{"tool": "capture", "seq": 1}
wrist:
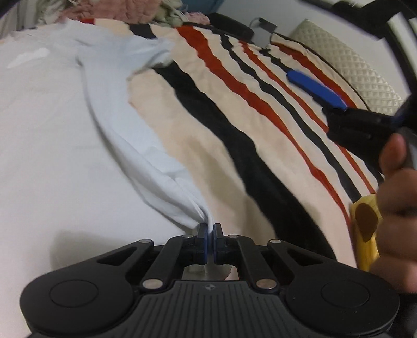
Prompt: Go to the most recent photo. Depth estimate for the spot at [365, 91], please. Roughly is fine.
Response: Roughly 84 cm from the viewpoint.

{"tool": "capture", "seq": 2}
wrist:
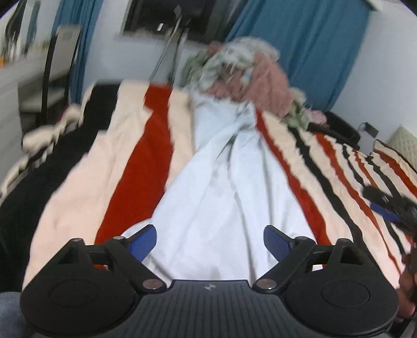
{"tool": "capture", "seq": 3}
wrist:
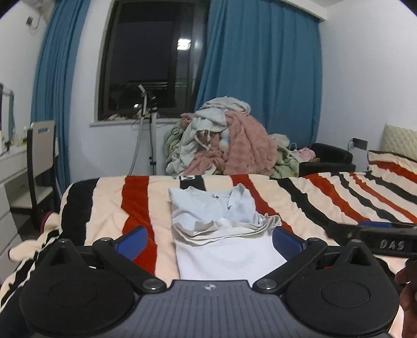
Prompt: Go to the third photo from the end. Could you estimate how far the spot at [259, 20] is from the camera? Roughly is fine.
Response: The camera is 123 cm from the spot at [259, 20].

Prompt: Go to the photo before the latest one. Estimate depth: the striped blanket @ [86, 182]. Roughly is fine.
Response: Looks like 27 cm.

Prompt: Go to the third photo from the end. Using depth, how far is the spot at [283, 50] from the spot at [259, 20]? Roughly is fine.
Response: I get 69 cm.

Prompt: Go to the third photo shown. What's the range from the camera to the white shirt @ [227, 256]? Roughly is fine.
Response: Close to 39 cm.

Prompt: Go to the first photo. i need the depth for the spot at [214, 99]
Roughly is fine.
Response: The spot at [214, 99] sits about 32 cm away.

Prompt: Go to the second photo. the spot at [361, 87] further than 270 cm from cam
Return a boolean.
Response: False

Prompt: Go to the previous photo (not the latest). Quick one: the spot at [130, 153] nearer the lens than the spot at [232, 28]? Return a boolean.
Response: True

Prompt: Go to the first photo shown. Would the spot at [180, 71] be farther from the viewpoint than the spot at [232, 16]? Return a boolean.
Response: False

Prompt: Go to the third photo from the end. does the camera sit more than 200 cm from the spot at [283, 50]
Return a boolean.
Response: False

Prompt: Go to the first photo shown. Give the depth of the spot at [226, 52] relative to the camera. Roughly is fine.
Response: 53 cm or so.

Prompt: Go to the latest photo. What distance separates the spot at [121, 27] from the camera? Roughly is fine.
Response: Approximately 138 cm.

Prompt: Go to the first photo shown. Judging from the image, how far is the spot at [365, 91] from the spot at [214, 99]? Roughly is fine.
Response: My estimate is 118 cm.

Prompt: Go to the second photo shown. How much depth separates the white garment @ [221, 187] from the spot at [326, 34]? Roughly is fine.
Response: by 96 cm

